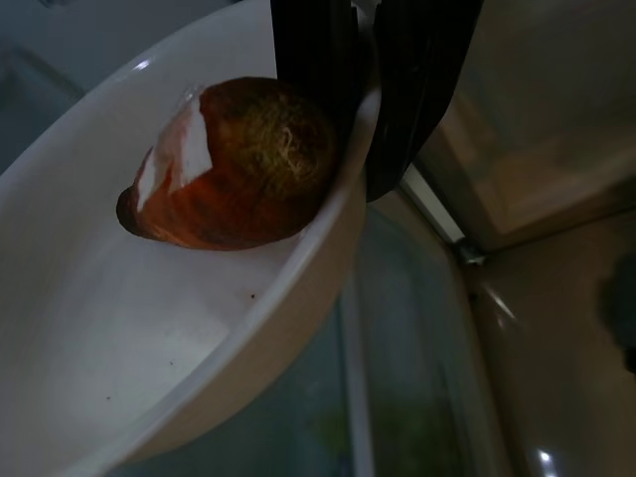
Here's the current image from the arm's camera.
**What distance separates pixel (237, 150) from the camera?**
2.5 in.

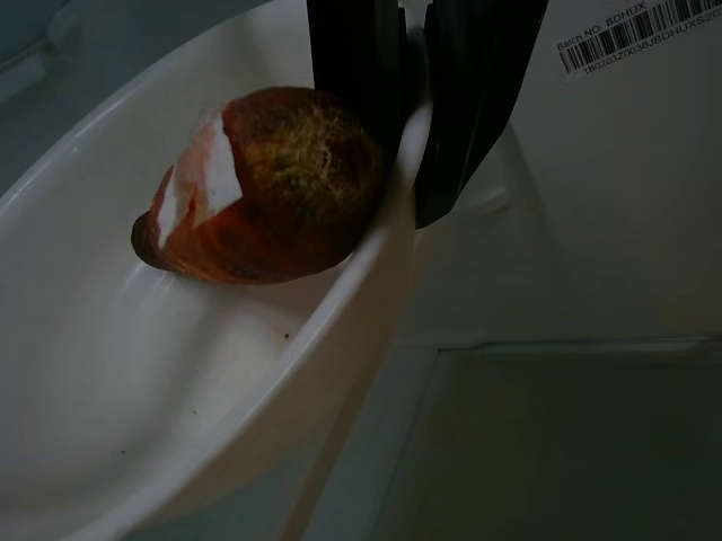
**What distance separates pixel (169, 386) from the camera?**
5.5 in.

